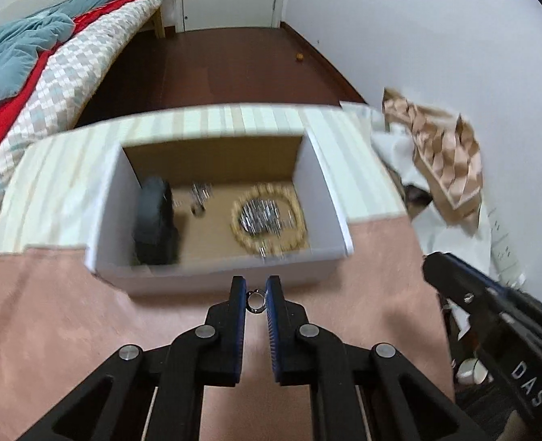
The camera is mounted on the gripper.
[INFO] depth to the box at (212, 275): 15.8 cm
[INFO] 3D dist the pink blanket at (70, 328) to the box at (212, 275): 16.1 cm
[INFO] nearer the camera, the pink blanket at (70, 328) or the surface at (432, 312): The pink blanket at (70, 328)
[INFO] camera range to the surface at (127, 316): 17.9 cm
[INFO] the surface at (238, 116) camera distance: 32.2 cm
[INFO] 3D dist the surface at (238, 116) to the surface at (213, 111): 3.8 cm
